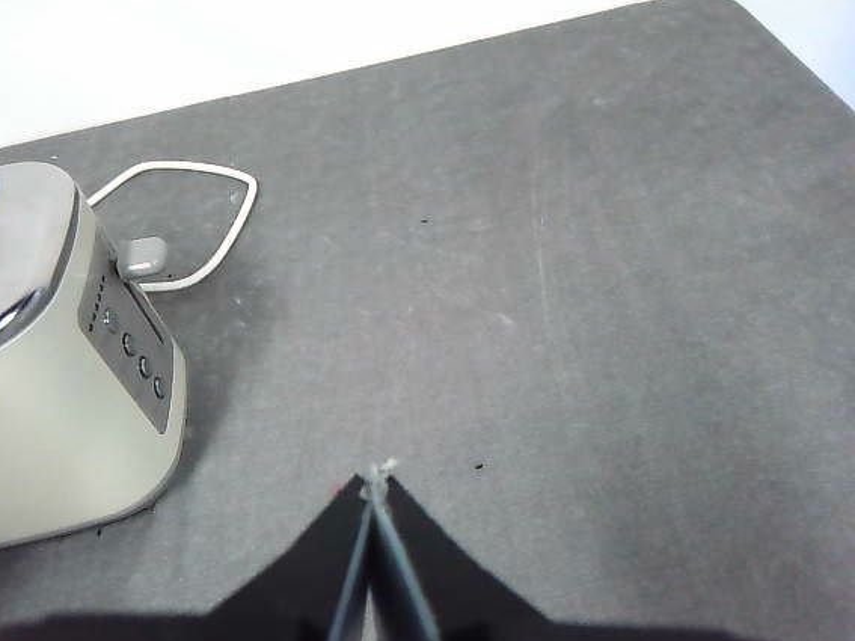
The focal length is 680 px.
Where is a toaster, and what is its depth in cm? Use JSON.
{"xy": [12, 389], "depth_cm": 32.7}
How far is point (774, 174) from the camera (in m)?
0.538
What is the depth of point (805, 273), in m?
0.473
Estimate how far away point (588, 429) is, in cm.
42.6
